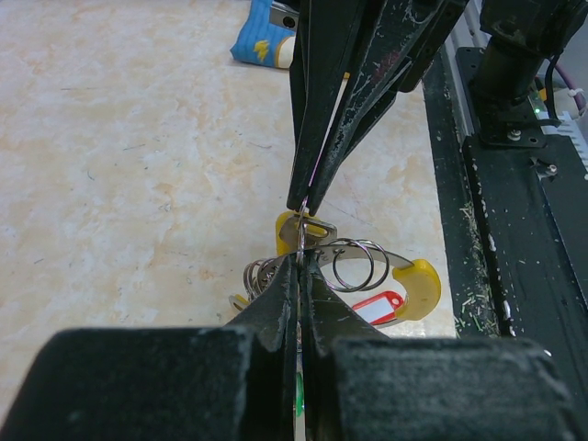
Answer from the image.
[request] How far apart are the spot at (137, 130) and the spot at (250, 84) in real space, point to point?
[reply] 0.153 m
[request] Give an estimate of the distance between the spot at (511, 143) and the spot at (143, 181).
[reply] 0.394 m
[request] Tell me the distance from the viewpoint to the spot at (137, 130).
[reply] 0.418 m
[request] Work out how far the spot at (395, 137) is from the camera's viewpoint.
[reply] 0.407 m
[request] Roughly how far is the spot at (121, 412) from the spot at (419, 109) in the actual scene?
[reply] 0.462 m
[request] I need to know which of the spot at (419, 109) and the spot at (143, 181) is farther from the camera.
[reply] The spot at (419, 109)
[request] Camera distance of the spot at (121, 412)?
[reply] 0.030 m
